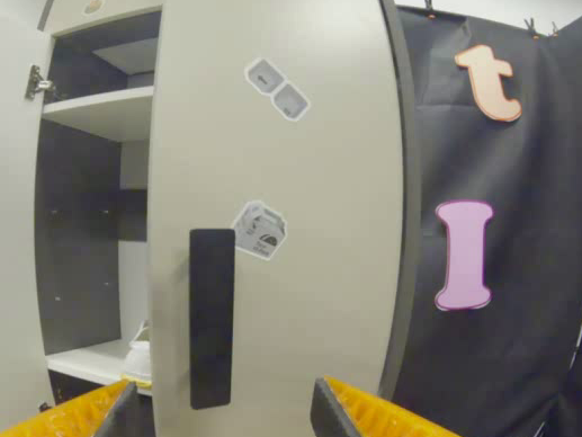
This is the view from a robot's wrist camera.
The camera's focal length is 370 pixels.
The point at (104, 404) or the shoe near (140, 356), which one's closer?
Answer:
the point at (104, 404)
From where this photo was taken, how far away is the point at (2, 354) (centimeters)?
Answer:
32.5 centimetres
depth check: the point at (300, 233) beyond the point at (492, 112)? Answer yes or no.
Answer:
no
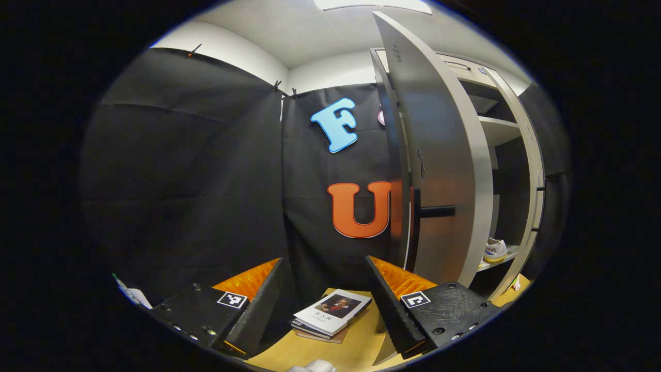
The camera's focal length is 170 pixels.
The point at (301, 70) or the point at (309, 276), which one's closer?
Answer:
the point at (309, 276)
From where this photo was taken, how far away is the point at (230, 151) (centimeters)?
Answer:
59.9 centimetres
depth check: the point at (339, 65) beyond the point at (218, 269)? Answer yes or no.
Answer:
yes
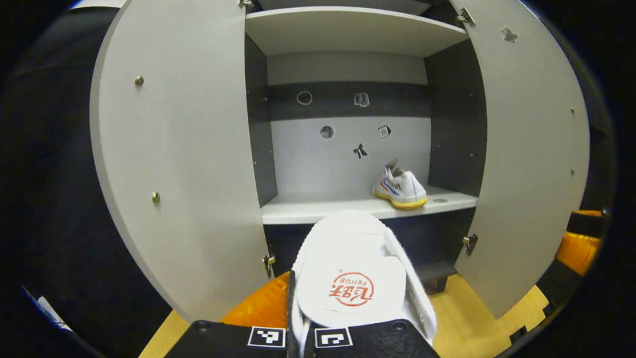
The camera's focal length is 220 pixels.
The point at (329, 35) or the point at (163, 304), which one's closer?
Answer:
the point at (329, 35)
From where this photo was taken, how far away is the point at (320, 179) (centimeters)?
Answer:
62.4 centimetres
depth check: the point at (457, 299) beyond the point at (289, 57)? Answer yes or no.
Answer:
no
